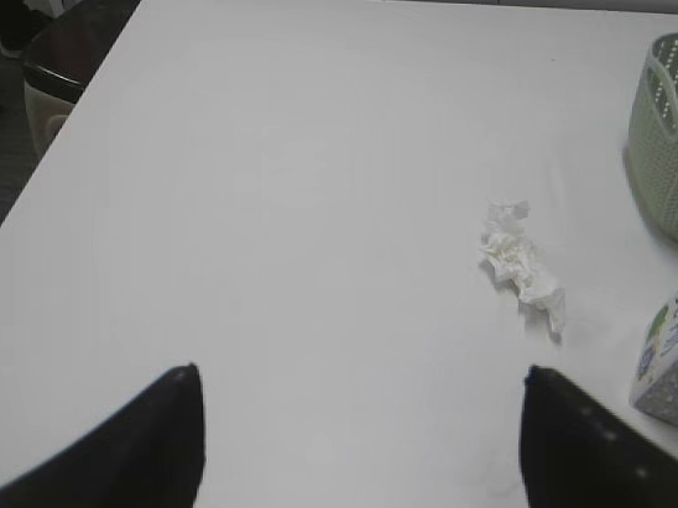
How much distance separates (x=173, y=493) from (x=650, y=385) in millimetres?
315

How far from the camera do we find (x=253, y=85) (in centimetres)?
57.2

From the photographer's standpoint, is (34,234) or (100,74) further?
(100,74)

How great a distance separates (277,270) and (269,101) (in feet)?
0.642

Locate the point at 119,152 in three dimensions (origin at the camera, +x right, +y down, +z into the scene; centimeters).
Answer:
(-18.4, -8.5, 51.5)

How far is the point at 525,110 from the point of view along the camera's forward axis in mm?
543

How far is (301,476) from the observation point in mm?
340

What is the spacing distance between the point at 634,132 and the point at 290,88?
298 millimetres

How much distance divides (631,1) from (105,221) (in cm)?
60.4

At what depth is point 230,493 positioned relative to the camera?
1.101 ft

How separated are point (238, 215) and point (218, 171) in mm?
54

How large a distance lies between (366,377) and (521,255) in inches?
5.25

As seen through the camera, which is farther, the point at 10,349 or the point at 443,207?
the point at 443,207

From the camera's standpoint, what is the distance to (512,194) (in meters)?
0.476

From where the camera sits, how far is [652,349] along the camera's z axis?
360 mm

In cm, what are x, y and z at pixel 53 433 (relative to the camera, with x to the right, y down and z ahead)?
(-16.5, 10.4, 36.0)

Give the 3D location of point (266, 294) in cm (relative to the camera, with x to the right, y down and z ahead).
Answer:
(-5.0, 2.8, 41.9)

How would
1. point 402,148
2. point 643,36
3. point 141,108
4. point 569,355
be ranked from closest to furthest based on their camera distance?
point 569,355, point 402,148, point 141,108, point 643,36

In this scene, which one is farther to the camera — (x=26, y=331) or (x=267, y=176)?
(x=267, y=176)

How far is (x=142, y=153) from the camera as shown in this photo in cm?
51.3

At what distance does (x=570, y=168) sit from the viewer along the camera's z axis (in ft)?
1.621

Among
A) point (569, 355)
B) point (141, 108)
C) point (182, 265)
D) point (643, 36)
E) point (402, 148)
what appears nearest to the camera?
point (569, 355)

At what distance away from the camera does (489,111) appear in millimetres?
543
